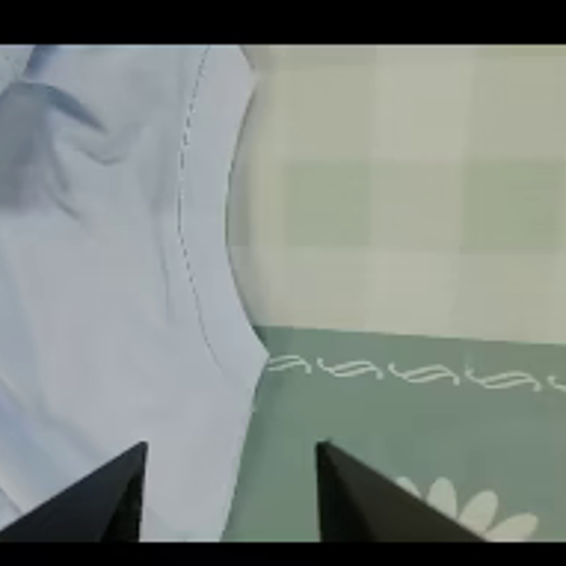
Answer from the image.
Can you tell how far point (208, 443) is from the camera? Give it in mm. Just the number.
367

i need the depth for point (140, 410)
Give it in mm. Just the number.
372

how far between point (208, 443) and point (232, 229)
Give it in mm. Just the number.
119

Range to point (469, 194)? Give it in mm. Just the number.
310

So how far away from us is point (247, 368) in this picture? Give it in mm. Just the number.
351

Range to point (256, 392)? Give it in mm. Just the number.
354

